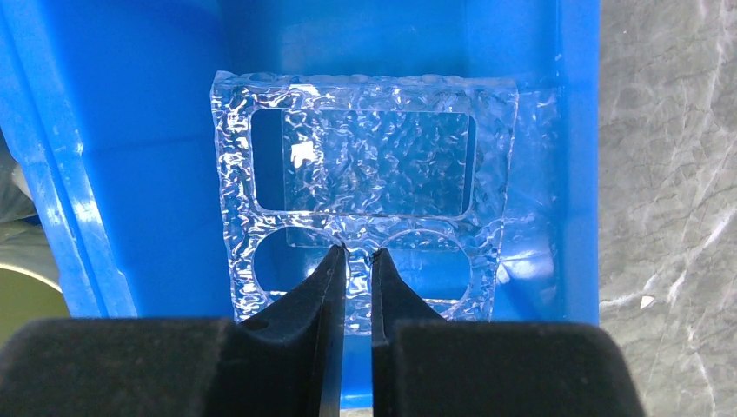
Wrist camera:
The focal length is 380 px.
* **point (303,223) camera range:** 13.6 cm
* **depth to point (714,249):** 21.7 cm
* **point (41,287) distance from viewpoint:** 18.2 cm
* **point (570,120) distance from lens:** 9.6 cm
* **front-most of point (169,147), point (325,346):** point (325,346)
* **distance camera to point (417,327):** 3.3 cm
* **distance point (169,147) to point (41,287):** 11.4 cm
